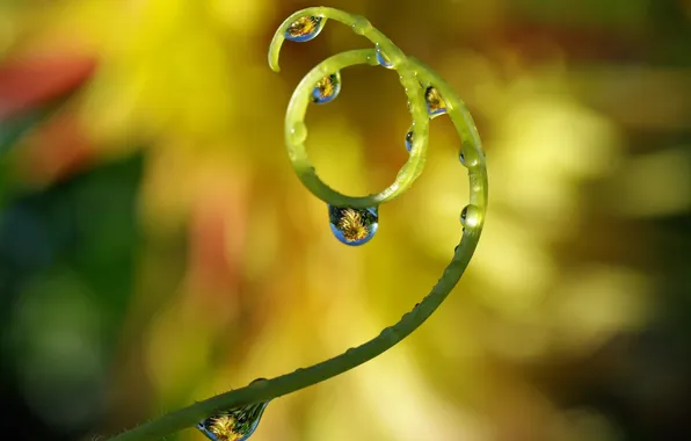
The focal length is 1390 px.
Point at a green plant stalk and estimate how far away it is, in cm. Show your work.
Location: (334, 67)
Opposite edges: (325, 7), (376, 204)
Apparent span = sqrt((376 - 325)^2 + (204 - 7)^2) = 203 px
True span ≈ 1.2 cm
Distance = focal length * true span / apparent span = 1390 * 1.2 / 203 = 8.2 cm
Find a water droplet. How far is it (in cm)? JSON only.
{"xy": [354, 224], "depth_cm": 9.1}
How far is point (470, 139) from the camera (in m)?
0.085
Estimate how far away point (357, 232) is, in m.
0.091
